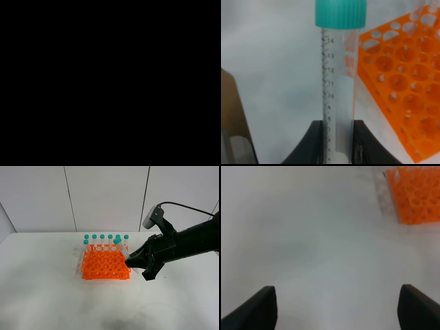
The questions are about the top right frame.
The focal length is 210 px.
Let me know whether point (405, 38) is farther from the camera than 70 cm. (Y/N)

N

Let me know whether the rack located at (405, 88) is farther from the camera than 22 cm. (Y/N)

Y

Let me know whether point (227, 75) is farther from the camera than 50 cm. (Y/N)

N

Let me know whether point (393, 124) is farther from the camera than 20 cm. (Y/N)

Y

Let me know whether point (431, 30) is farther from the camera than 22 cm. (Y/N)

Y

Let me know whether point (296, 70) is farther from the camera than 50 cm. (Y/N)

N

